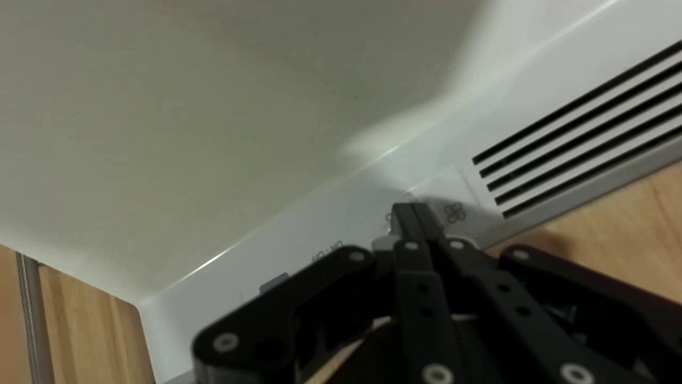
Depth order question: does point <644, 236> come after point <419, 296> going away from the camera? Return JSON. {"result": true}
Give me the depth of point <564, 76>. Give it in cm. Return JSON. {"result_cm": 15.4}
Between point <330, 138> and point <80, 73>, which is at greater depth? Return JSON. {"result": "point <330, 138>"}
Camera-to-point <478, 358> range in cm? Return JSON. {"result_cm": 8.3}
